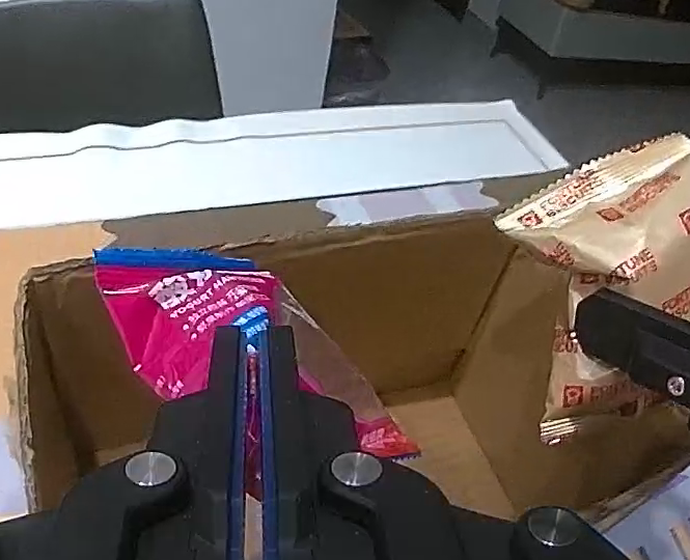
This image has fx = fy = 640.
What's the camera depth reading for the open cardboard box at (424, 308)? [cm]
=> 32.7 cm
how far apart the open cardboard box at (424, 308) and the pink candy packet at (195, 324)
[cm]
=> 20.0 cm
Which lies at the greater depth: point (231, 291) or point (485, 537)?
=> Point (231, 291)
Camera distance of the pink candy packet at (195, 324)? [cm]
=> 14.1 cm
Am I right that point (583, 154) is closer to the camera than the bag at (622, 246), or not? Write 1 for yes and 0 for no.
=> 0
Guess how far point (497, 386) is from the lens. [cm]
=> 35.0 cm
